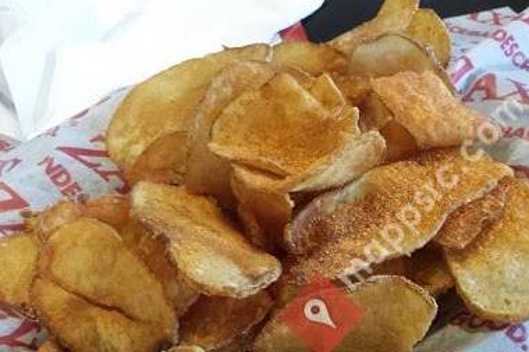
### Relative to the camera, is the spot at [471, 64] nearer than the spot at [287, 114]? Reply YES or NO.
NO

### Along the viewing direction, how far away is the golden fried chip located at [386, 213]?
440 millimetres

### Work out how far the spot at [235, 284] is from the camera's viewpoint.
404 millimetres

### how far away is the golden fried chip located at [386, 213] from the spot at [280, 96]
56 millimetres

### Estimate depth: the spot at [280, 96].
453 millimetres

